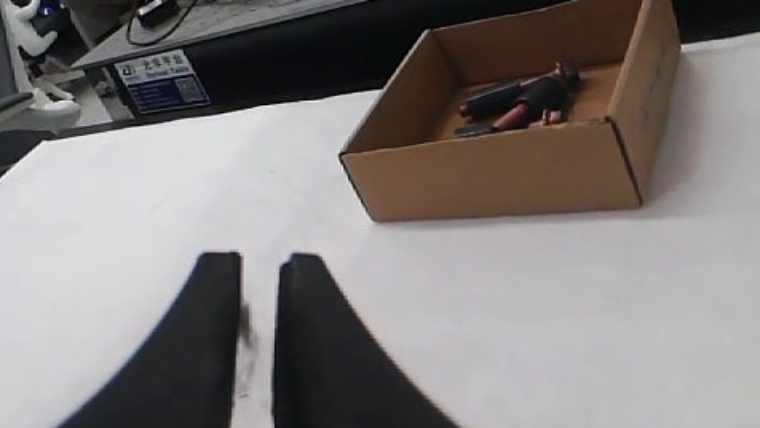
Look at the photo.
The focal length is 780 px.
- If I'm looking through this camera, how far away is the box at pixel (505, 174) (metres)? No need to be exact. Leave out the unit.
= 0.39
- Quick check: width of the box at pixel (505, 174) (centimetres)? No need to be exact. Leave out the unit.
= 18
